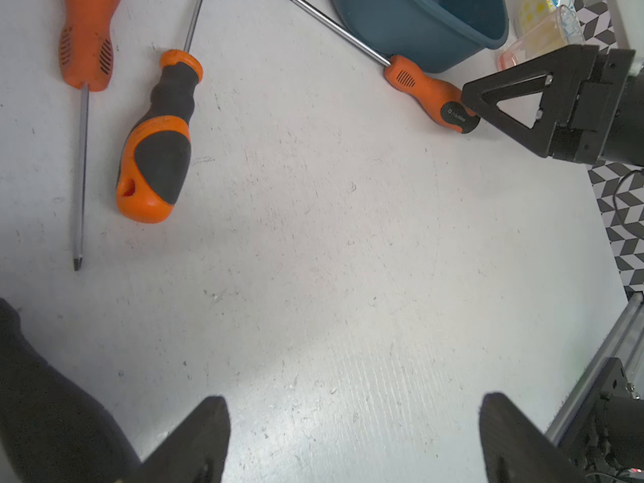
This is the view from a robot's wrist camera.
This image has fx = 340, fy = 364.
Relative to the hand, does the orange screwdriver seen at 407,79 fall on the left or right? right
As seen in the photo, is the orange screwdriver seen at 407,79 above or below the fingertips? above
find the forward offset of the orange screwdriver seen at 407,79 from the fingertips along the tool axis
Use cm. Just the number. 23.3
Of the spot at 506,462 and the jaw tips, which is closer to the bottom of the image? the spot at 506,462
